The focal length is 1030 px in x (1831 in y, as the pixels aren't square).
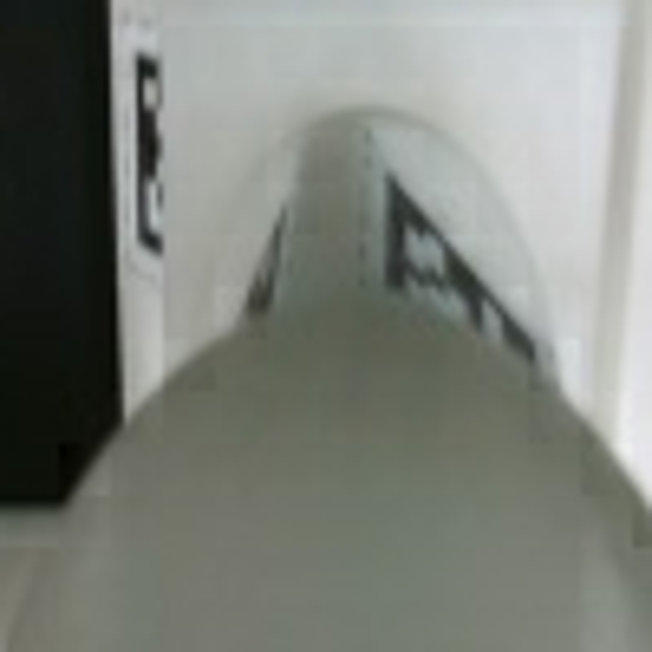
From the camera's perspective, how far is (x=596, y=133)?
0.13 meters

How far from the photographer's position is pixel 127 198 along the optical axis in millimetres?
181

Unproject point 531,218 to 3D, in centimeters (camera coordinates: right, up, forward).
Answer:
(2.5, 0.8, 12.9)

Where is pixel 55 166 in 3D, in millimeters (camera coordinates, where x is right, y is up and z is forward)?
(-50, 17, 190)

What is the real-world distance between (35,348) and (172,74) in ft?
0.28

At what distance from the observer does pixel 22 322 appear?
0.643ft

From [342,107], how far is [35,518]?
103 mm

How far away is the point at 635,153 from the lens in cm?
16.5

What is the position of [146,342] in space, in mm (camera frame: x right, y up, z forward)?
(-33, -2, 185)

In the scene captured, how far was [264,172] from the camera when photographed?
0.413ft

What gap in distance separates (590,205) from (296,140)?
3.7cm

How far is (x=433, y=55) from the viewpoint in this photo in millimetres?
124

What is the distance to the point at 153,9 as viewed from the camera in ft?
0.56

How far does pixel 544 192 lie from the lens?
12.8cm

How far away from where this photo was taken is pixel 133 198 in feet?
0.59
